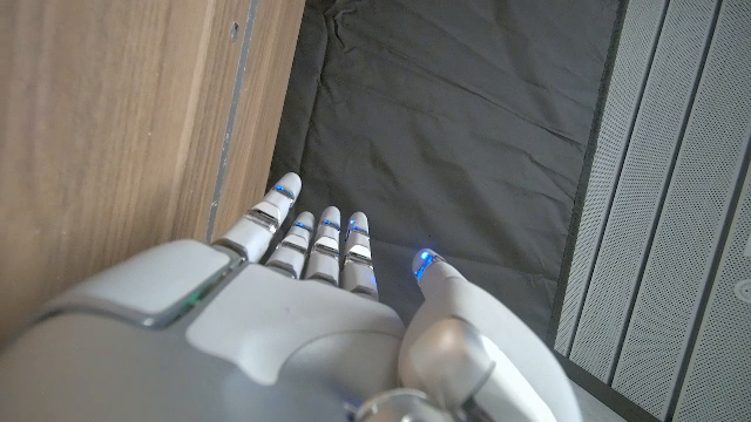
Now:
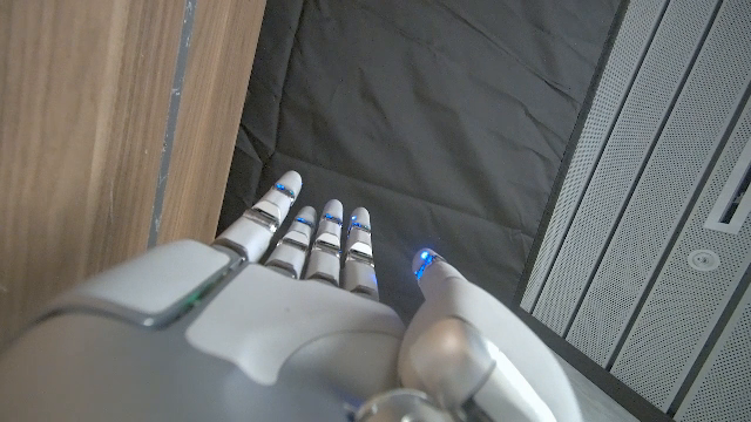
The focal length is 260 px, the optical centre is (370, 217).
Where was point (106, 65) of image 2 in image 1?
[166, 212]
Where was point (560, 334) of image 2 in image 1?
[604, 381]
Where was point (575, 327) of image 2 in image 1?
[620, 373]
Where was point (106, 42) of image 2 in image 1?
[167, 196]
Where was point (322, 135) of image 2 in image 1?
[337, 202]
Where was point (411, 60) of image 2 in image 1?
[415, 127]
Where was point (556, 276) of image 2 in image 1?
[589, 314]
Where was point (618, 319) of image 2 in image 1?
[669, 362]
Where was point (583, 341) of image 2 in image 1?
[632, 389]
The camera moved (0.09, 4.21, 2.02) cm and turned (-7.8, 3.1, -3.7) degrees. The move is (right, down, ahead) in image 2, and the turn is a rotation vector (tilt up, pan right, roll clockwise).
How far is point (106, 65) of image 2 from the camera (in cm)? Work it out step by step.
Same point in image 1: (166, 212)
Lens distortion: small, but non-square pixels can throw off triangulation
Depth by eye ≈ 14.3 cm
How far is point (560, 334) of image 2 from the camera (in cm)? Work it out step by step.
Same point in image 1: (604, 381)
Lens distortion: small, but non-square pixels can throw off triangulation
Depth by eye ≈ 128.8 cm
